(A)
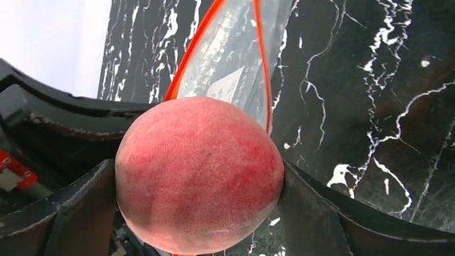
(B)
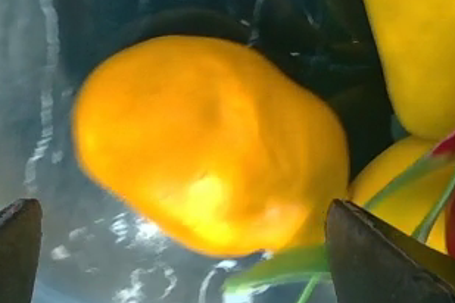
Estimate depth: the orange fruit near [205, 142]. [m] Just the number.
0.163
